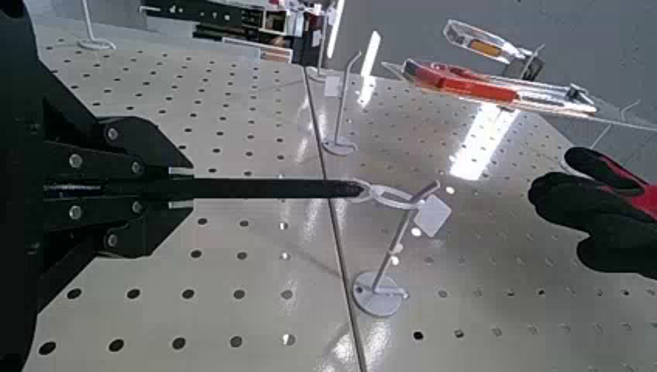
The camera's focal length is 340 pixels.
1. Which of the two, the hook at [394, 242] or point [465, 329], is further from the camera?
point [465, 329]
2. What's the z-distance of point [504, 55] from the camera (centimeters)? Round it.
47
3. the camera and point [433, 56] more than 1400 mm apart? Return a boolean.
true
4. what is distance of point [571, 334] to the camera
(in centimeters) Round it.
23
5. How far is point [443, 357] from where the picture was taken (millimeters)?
200
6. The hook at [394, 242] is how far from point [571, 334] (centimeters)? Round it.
16
